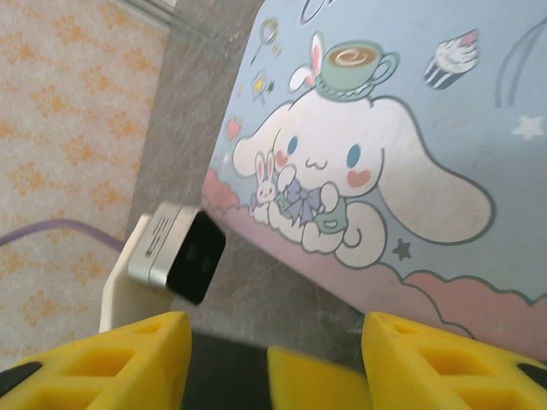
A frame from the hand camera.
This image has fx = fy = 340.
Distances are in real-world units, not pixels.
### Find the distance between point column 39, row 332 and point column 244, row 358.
Estimated: 24.9in.

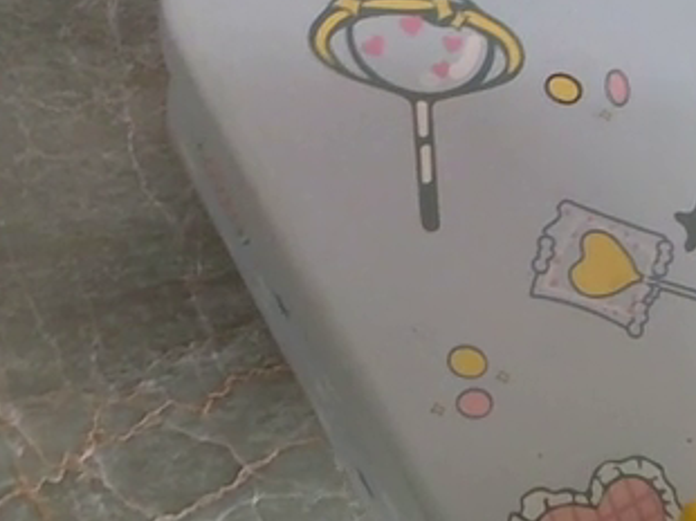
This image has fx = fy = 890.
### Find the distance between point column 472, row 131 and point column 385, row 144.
Estimated: 0.4in.

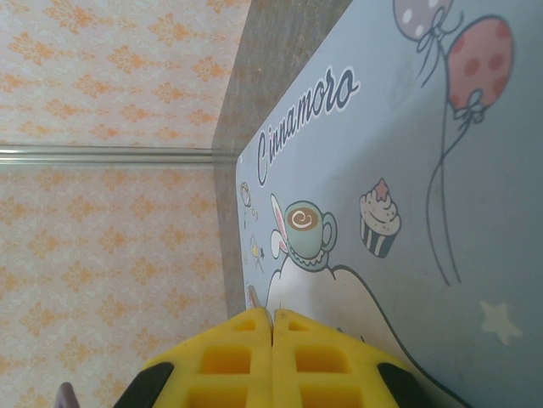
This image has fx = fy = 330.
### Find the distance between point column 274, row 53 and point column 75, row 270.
Estimated: 23.0in.

